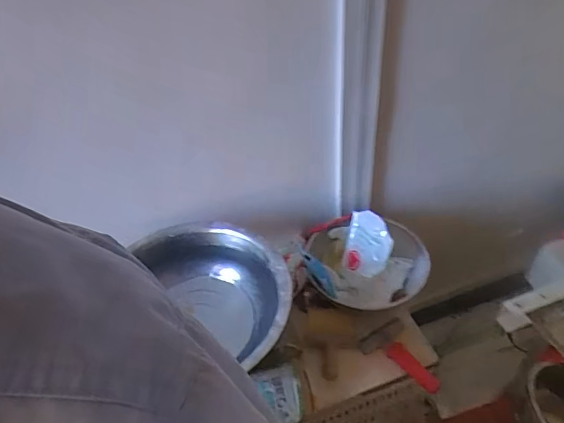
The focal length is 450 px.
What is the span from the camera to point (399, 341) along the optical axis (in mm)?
858

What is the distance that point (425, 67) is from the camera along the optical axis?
74.4 cm

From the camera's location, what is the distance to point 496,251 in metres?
1.403

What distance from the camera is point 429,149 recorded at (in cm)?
101.1

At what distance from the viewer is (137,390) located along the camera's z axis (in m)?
0.134

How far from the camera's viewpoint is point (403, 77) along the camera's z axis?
76.6cm

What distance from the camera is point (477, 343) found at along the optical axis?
140.5cm

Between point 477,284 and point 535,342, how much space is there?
238mm

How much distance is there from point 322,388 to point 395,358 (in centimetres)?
14.8

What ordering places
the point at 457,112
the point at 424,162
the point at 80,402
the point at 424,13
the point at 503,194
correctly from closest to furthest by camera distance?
the point at 80,402, the point at 424,13, the point at 457,112, the point at 424,162, the point at 503,194

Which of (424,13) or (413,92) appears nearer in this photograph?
(424,13)

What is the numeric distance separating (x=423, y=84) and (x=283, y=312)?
46.5 cm

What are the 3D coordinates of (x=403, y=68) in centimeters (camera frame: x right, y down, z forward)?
(20.2, -23.8, 74.0)

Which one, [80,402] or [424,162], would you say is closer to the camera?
[80,402]

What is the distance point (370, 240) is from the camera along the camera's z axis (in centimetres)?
87.4

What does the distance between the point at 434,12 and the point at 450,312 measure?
1.096m

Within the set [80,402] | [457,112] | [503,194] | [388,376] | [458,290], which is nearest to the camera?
[80,402]

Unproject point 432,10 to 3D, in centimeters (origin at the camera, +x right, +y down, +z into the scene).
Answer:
(19.1, -25.6, 56.5)

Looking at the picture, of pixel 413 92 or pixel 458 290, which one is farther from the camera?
pixel 458 290

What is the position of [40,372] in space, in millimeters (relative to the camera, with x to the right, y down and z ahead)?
(-66, 44, 123)

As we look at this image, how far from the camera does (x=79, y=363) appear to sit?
127mm

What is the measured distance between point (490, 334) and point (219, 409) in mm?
1460

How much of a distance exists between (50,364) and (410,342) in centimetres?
82.8
